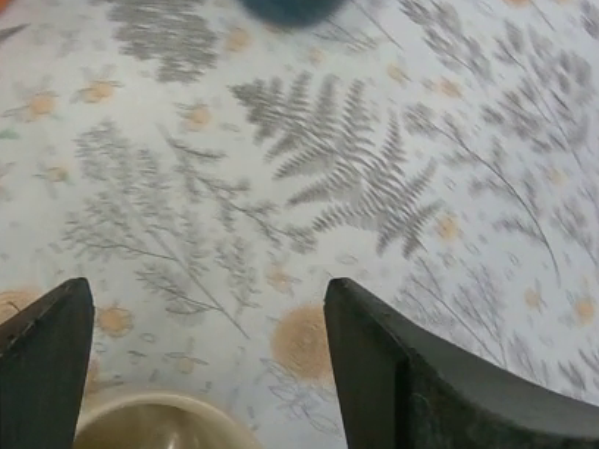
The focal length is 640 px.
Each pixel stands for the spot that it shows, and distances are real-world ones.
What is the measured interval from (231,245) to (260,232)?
0.067ft

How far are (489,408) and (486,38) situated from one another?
435mm

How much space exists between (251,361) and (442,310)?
13.2cm

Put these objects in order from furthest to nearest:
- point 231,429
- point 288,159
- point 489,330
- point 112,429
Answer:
point 489,330 > point 288,159 > point 112,429 > point 231,429

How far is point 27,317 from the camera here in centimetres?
11.0

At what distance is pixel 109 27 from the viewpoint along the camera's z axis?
1.223ft

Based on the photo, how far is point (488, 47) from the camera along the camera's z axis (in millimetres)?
468

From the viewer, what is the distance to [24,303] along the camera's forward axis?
13.20 inches

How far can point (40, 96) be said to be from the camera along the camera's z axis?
1.158 ft

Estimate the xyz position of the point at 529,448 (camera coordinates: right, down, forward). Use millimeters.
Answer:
(19, 19, 58)

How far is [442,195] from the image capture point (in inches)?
17.26

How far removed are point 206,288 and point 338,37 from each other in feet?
0.620

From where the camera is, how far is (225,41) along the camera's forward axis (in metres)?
0.399

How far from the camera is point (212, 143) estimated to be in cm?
38.6

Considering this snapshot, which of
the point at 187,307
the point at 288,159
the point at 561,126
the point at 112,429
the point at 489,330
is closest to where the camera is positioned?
the point at 112,429

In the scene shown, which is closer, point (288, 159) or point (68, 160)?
point (68, 160)

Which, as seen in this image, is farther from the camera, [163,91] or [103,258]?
[163,91]

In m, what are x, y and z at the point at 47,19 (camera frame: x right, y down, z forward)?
(-0.150, -0.123, 0.360)

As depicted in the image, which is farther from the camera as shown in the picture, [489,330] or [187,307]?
[489,330]

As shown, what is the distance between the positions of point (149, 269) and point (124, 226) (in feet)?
0.094

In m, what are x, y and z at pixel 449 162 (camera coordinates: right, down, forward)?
(0.099, -0.042, 0.444)

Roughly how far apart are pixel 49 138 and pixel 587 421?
33.8 centimetres

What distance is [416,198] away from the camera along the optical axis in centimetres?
43.1
